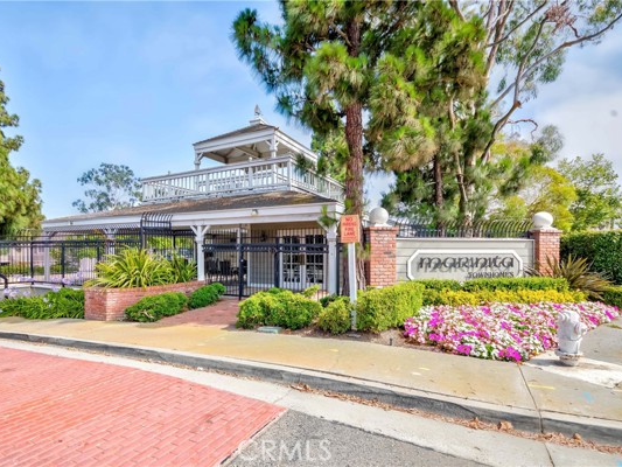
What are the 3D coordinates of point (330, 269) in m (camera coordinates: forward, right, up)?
(9.22, 0.50, -0.95)

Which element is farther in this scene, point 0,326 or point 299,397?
point 0,326

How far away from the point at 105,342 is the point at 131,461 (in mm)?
4133

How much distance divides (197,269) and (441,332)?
25.3 ft

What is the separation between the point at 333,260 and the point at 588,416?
6.12 metres

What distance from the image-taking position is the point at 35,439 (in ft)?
9.80

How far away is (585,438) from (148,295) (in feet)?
28.0

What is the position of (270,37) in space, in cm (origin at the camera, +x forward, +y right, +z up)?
(755, -92, 432)

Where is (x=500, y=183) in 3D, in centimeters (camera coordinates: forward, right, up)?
(1104, 584, 154)

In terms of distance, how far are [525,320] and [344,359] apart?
12.2ft

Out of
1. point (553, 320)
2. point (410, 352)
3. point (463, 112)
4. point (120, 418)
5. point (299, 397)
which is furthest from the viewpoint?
point (463, 112)

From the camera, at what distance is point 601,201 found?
68.8ft

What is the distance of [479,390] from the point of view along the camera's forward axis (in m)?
4.05

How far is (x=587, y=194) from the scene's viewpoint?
21338 millimetres

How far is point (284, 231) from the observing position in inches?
554

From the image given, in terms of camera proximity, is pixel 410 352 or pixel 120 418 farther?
pixel 410 352

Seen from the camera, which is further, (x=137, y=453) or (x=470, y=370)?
(x=470, y=370)

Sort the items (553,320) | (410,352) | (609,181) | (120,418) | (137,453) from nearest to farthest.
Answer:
(137,453), (120,418), (410,352), (553,320), (609,181)

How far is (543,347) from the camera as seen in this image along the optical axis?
5662 mm

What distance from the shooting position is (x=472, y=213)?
11.0 meters

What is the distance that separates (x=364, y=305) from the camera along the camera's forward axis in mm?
6234

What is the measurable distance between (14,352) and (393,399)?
22.4ft

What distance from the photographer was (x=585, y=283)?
9.21 meters
